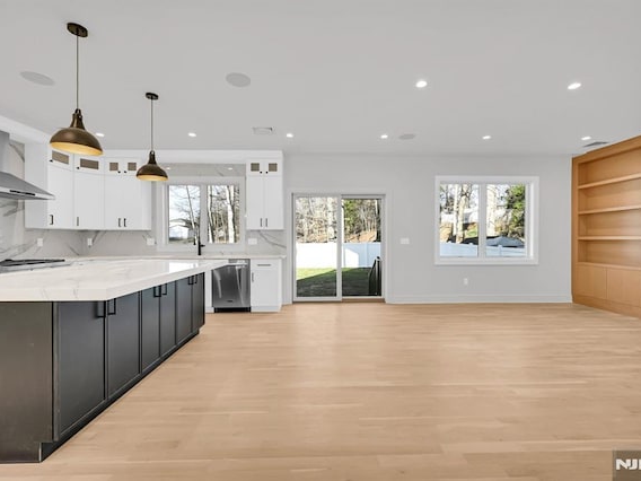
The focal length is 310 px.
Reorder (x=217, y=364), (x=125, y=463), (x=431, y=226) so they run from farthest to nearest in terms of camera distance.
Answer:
1. (x=431, y=226)
2. (x=217, y=364)
3. (x=125, y=463)

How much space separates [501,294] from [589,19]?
4.60m

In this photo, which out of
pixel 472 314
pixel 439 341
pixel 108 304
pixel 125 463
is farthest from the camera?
pixel 472 314

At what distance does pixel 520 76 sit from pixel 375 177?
2.97 metres

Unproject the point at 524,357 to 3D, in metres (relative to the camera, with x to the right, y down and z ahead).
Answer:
(2.00, 1.15, 3.04)

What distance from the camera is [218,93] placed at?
3265 mm

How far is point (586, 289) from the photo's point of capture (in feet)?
17.9

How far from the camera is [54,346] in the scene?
5.34 ft

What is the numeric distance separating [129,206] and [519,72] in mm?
5650

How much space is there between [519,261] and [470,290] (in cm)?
108

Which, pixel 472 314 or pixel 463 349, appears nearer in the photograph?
pixel 463 349

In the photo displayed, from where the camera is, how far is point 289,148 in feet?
17.4

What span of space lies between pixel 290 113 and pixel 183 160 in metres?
2.58

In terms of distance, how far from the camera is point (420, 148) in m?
5.32

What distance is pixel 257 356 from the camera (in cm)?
312

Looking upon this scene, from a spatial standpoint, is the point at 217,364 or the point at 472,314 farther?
the point at 472,314

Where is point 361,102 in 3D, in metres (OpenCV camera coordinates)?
(0.46, -1.56, 3.49)

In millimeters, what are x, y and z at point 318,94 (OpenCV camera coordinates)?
(-19, -1553, 3295)

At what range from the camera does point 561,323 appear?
4262 millimetres

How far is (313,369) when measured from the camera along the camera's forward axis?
109 inches

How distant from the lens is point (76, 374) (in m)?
1.77

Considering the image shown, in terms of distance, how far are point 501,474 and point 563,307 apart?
499 cm

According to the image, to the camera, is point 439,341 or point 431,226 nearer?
point 439,341
